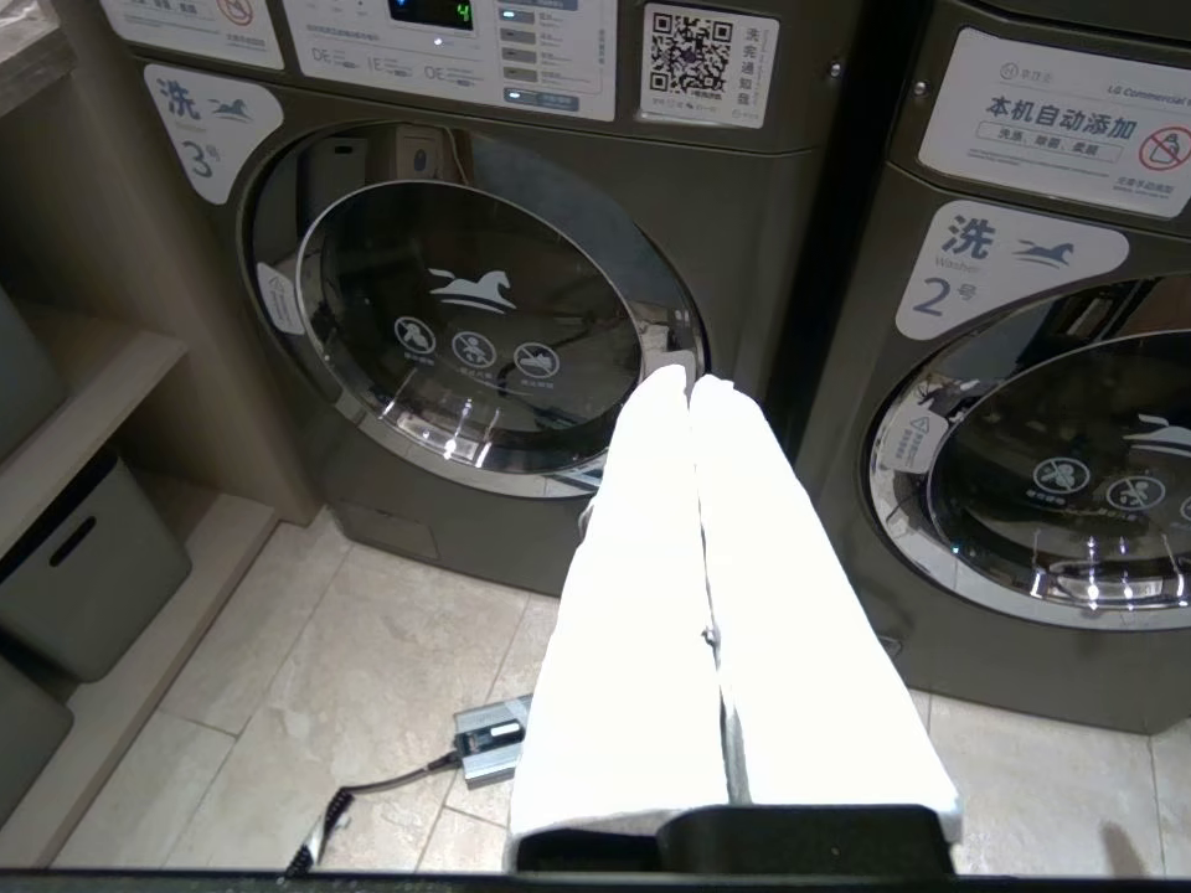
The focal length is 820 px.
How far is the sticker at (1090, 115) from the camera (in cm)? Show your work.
Real size: about 10.3 cm
Endpoints: (1075, 200), (1101, 56)
Size in pixels = sqrt((1101 - 1075)^2 + (200 - 56)^2) = 146 px
Distance from the camera = focal length * real size / size in pixels = 820 * 10.3 / 146 = 57.8 cm
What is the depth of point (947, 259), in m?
0.685
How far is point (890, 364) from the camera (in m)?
0.792
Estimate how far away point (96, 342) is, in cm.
107.3
